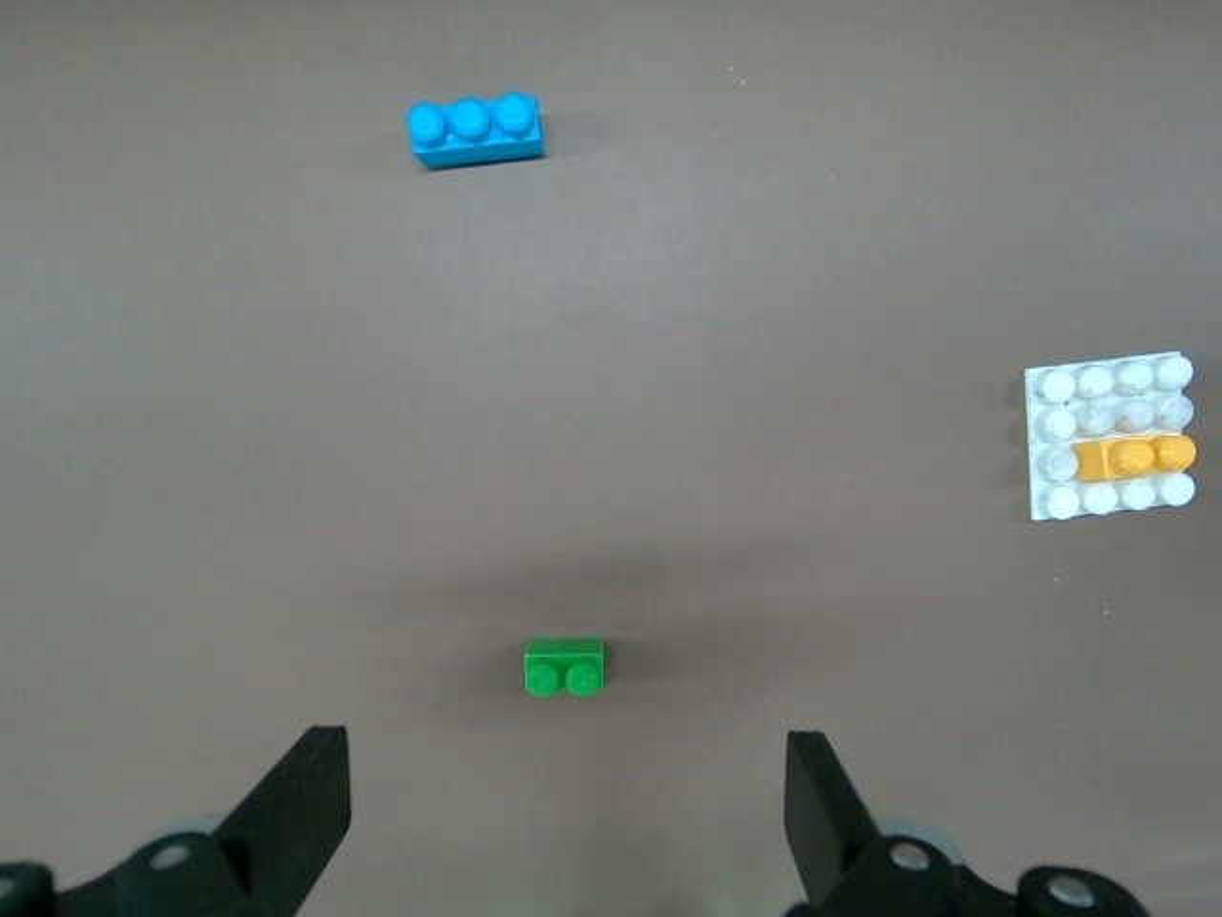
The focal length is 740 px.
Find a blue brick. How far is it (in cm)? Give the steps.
Position in the image: (472, 132)
Edge pixels: (411, 137), (540, 123)
Span in pixels = √((540 − 411)² + (137 − 123)²) = 130 px
Actual span ≈ 9.3 cm
Distance from the camera = focal length × actual span ÷ span in pixels = 740 × 9.3 ÷ 130 = 52.9 cm
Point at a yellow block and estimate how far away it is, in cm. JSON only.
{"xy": [1104, 459], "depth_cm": 57.4}
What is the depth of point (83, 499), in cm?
60.1
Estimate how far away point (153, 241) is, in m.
0.58
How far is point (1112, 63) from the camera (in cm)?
57.2
